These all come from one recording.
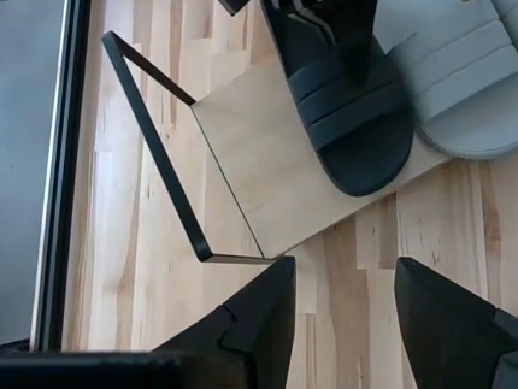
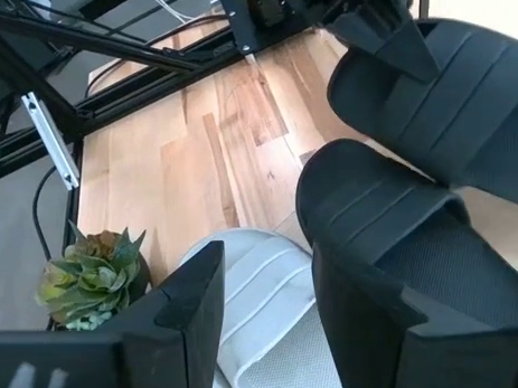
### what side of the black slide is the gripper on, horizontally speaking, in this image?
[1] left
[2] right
[1]

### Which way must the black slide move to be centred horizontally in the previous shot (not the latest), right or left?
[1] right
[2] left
[2]

